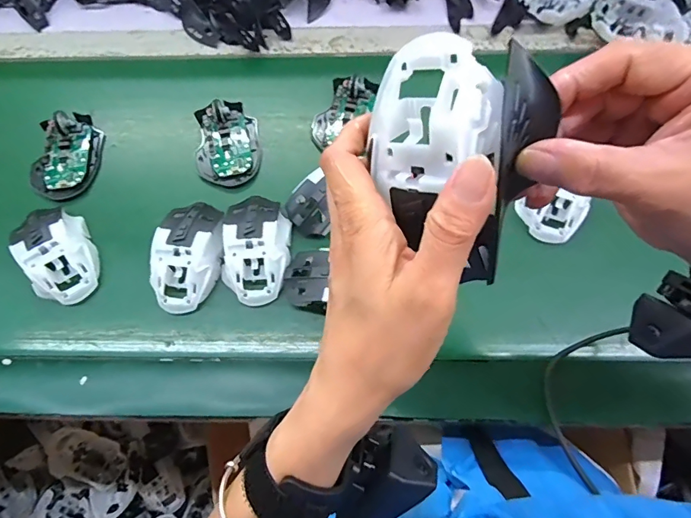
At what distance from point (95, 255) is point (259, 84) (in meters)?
0.289

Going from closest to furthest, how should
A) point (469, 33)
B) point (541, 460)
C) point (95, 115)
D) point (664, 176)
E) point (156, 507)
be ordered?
point (664, 176)
point (541, 460)
point (95, 115)
point (469, 33)
point (156, 507)

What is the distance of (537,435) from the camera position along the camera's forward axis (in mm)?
421

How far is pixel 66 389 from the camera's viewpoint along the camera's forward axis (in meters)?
0.389

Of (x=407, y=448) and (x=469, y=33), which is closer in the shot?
(x=407, y=448)

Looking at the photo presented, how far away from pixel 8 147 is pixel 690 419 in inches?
30.35

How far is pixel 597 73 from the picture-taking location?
0.176m

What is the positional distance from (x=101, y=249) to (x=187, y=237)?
0.364ft

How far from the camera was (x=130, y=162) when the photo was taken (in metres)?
0.508

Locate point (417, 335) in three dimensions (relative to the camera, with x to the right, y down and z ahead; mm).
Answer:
(28, 30, 170)

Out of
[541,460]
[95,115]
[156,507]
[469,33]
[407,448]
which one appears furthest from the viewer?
[156,507]

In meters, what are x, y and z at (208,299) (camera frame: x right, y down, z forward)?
(-0.137, 0.041, 0.433)

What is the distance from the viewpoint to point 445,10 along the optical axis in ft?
2.001

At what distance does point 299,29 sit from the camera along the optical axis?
1.973ft

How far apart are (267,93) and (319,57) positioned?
0.089 metres

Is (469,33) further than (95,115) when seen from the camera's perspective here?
Yes

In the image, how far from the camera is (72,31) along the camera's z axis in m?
0.615

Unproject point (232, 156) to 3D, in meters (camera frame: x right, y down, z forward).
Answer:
(-0.128, -0.116, 0.495)

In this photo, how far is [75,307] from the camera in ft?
1.431

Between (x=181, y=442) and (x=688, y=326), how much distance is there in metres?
0.746

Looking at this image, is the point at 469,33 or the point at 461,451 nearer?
the point at 461,451

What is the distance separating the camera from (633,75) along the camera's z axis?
6.87 inches

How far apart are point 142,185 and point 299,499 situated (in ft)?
1.361
